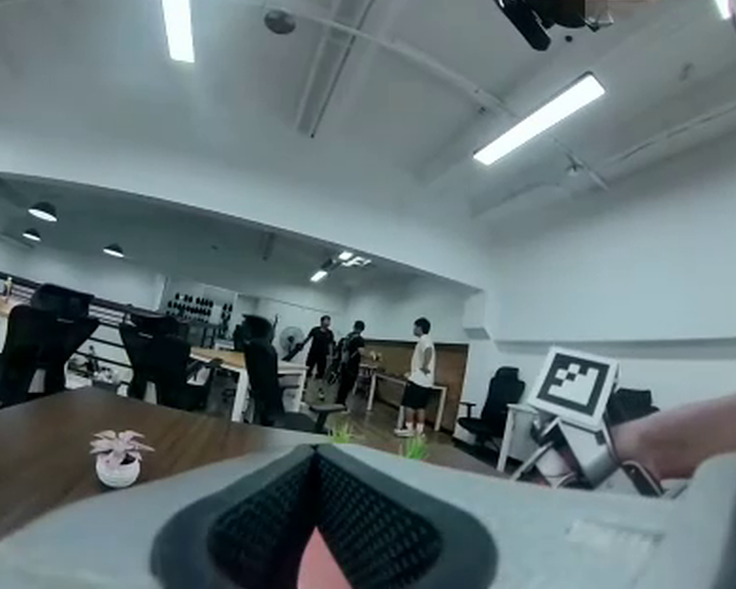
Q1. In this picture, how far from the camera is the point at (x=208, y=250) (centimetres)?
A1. 391.0 cm.

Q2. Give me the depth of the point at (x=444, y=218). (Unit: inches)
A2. Depth: 142.2 in.

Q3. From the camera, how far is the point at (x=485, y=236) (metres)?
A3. It's about 3.870 m away.

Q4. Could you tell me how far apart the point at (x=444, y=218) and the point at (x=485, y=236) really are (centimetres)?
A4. Somewhere around 71.6 cm.

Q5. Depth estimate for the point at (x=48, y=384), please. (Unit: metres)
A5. Estimated at 0.908 m.

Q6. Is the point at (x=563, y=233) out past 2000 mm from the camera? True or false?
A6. true

